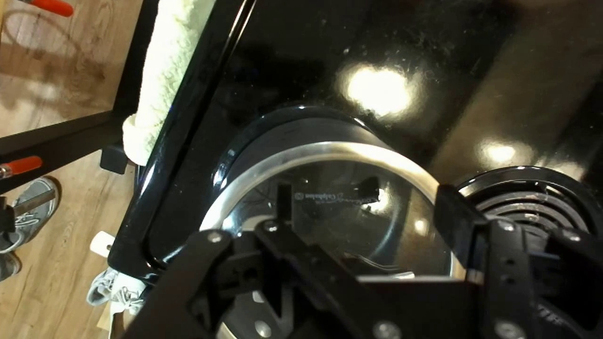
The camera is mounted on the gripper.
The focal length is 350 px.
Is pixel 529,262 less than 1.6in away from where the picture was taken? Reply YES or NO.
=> NO
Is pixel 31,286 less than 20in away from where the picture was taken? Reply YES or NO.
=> NO
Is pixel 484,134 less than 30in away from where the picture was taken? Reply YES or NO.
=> YES
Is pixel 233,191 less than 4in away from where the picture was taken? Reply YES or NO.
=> NO
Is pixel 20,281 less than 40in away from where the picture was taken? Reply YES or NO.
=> NO
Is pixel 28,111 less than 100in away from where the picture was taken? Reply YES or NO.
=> YES
